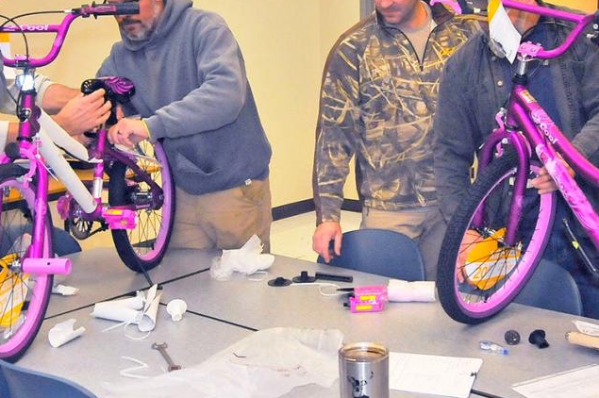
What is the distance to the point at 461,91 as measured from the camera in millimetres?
2739

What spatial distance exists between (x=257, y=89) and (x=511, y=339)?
15.3ft

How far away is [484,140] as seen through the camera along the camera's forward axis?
277cm

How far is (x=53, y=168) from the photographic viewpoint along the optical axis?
252cm

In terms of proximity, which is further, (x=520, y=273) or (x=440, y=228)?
(x=440, y=228)

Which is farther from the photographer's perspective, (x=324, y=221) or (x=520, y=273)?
(x=324, y=221)

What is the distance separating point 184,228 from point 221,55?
2.11ft

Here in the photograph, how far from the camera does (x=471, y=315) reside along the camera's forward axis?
7.56 feet

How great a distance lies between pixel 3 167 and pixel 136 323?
1.78 feet

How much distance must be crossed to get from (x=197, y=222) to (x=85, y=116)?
25.6 inches

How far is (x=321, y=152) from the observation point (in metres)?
3.15

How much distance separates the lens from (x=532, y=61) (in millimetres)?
2495

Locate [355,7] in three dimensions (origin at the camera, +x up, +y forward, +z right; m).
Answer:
(1.43, 6.79, 0.42)

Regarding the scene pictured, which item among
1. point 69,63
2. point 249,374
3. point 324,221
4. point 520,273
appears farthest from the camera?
point 69,63

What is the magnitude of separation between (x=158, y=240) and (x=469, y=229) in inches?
47.6

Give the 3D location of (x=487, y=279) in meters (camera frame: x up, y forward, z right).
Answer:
(-0.20, 2.37, 0.48)

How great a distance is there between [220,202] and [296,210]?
3945 mm

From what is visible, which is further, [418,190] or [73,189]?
[418,190]

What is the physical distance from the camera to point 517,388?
1.98m

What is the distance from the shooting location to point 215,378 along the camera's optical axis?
6.61 feet

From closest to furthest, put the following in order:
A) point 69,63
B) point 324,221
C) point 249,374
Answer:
point 249,374 → point 324,221 → point 69,63

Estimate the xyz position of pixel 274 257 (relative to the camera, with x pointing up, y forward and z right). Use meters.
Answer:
(-0.19, 2.96, -0.08)

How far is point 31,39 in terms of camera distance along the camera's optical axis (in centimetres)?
524
